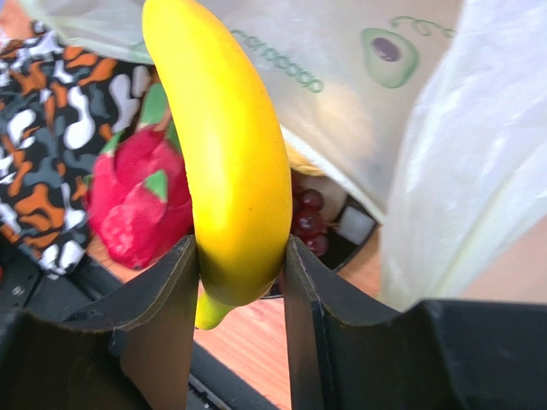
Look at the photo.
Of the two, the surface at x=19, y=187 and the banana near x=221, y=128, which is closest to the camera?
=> banana near x=221, y=128
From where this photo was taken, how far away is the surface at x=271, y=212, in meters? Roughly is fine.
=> 0.13
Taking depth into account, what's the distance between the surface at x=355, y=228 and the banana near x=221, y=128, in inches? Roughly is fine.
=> 8
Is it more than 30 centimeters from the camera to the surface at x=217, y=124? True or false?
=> False.
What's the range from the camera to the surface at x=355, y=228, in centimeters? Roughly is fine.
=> 29
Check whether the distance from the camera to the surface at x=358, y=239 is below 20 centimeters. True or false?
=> False.
